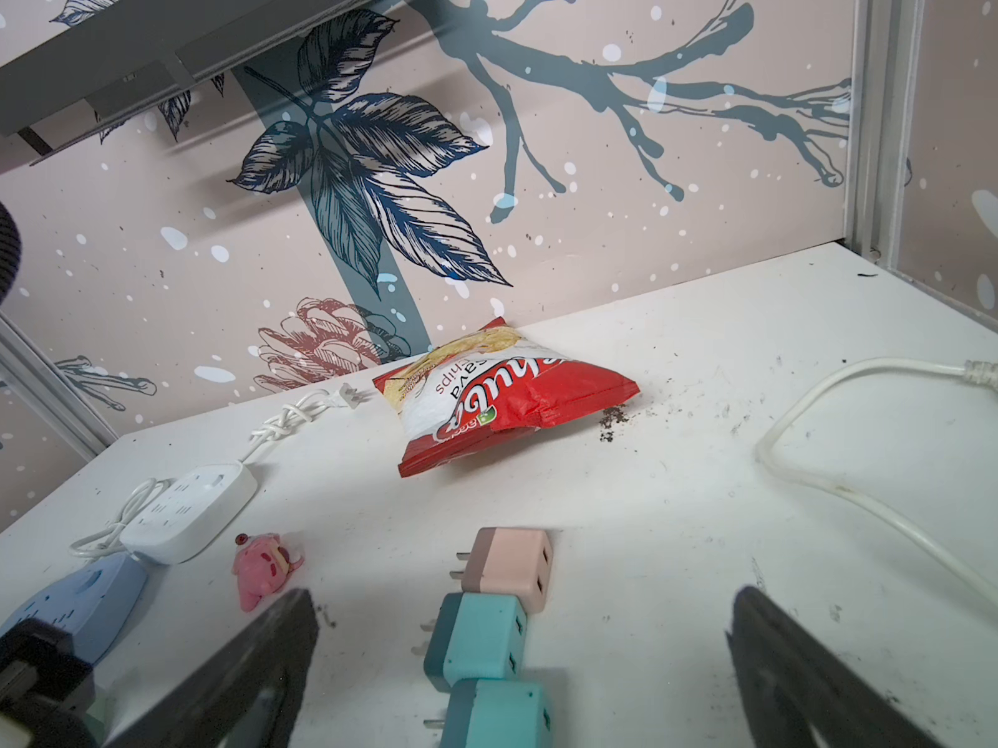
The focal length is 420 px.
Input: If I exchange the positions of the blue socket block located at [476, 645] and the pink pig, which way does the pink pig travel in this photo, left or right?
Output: right
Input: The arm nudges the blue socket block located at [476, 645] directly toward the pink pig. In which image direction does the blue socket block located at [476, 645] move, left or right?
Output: left
